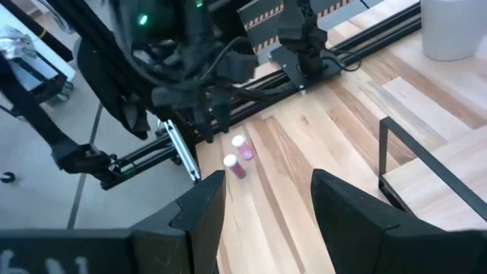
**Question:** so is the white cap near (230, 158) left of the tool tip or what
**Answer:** yes

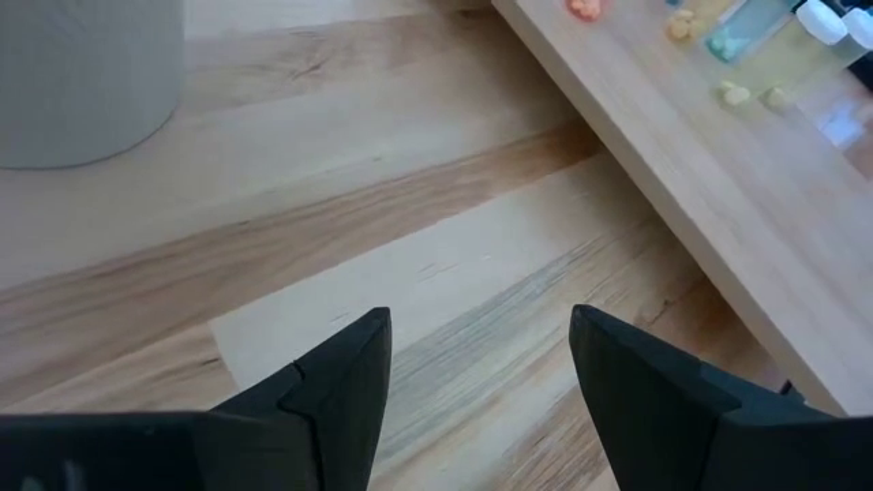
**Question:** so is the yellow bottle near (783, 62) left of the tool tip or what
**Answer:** no

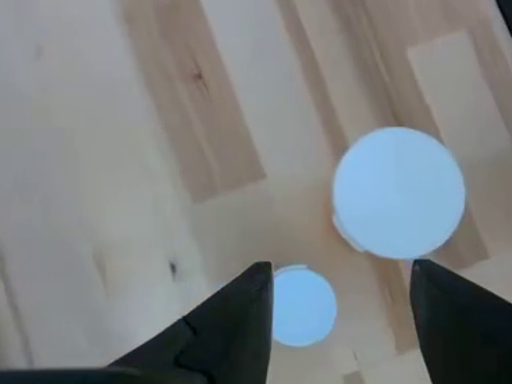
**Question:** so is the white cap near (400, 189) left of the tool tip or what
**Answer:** no

